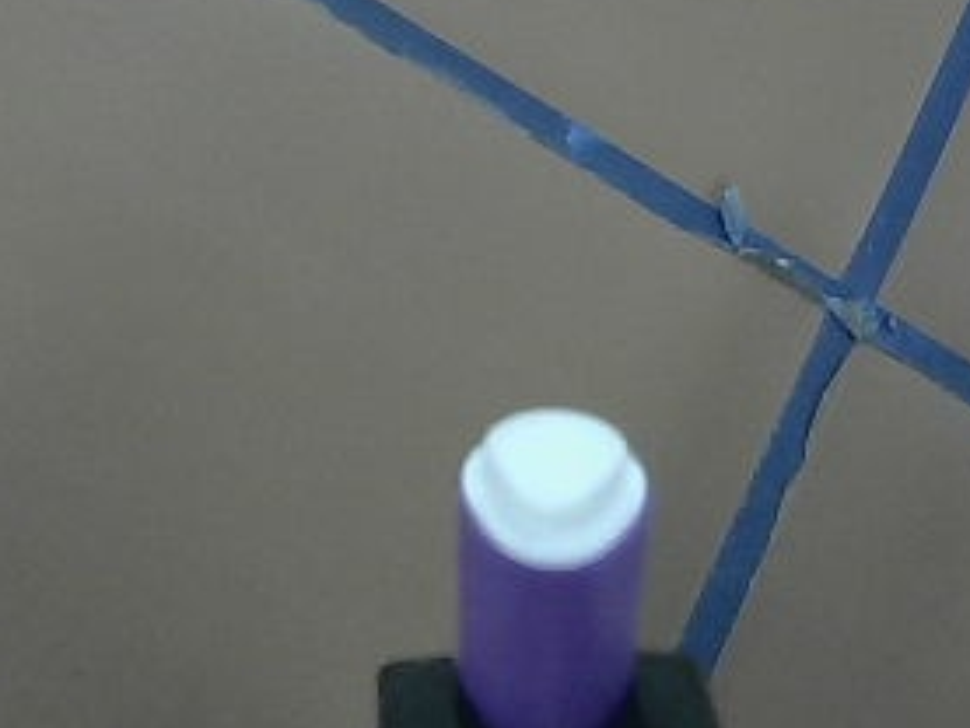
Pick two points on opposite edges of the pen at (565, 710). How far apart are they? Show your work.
Actual size ≈ 1.3 cm
Endpoints: (469, 709), (620, 712)
Size in the image = √((620 − 469)² + (712 − 709)²) = 151 px
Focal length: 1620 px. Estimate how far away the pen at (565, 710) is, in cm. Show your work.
Depth = focal length × actual size / size in the image = 1620 × 1.3 / 151 = 13.9 cm
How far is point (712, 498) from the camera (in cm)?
36.9
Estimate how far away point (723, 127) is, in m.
0.398
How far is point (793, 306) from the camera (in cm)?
38.9
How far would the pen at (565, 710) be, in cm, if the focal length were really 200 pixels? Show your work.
Depth = focal length × actual size / size in the image = 200 × 1.3 / 151 = 1.7 cm
